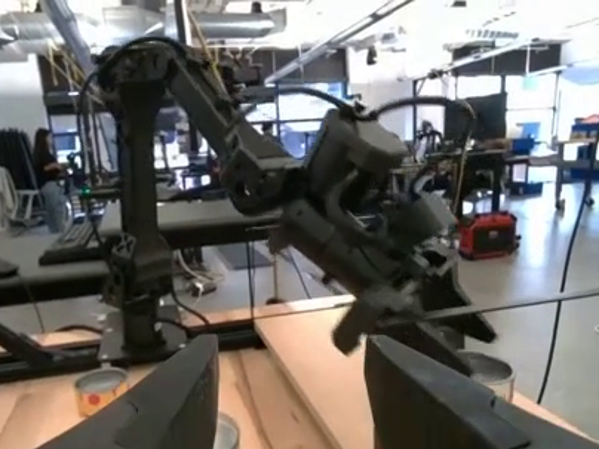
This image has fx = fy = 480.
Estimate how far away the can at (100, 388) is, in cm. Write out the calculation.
Real size ~ 6.2 cm
Edges: (77, 400), (126, 375)
Apparent size = sqrt((126 - 77)**2 + (400 - 375)**2) = 55 px
Depth = focal length * real size / apparent size = 480 * 6.2 / 55 = 54.1 cm
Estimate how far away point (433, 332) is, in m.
0.36
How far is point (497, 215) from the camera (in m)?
4.17
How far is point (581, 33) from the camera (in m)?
4.99
